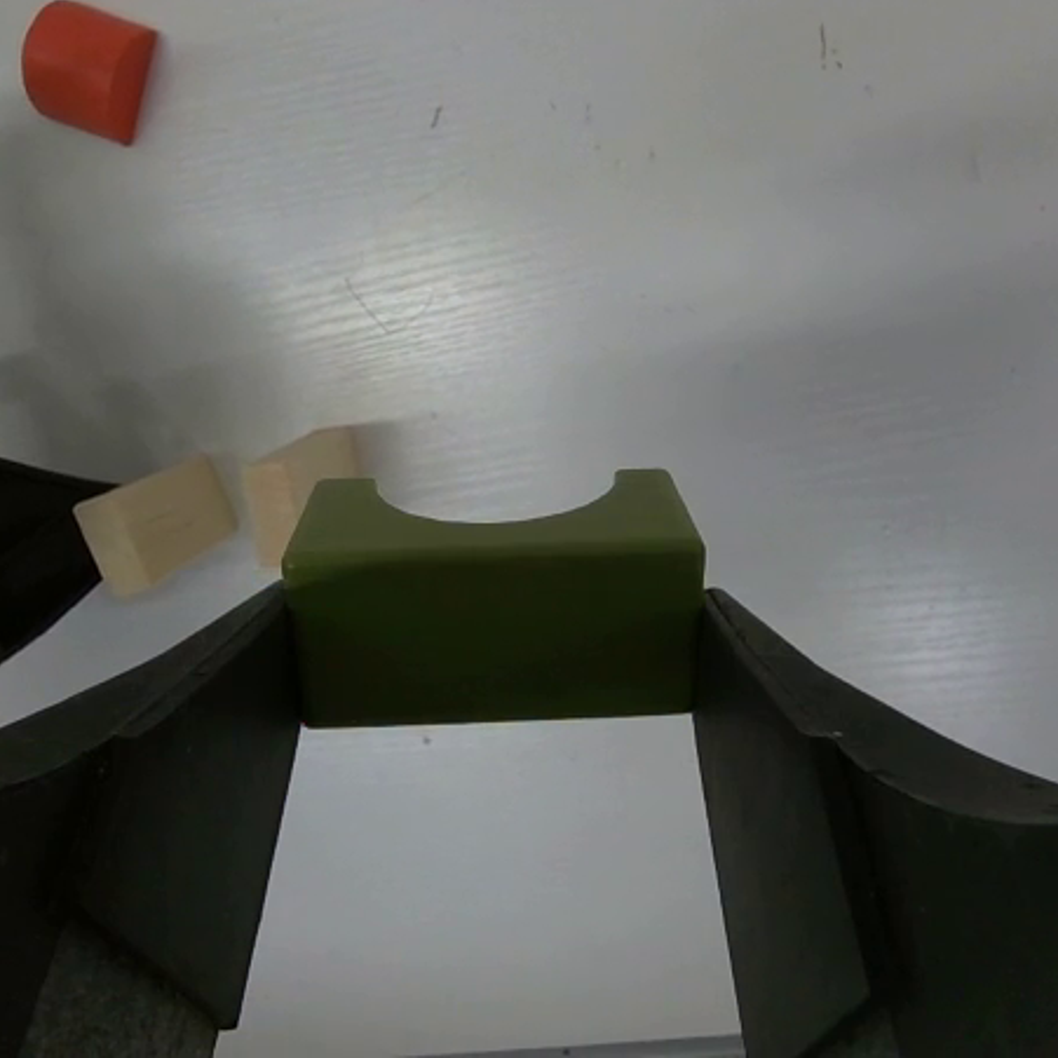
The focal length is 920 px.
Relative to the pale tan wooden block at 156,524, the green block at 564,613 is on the right in the image.
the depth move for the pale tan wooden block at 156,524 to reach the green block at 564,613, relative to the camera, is closer
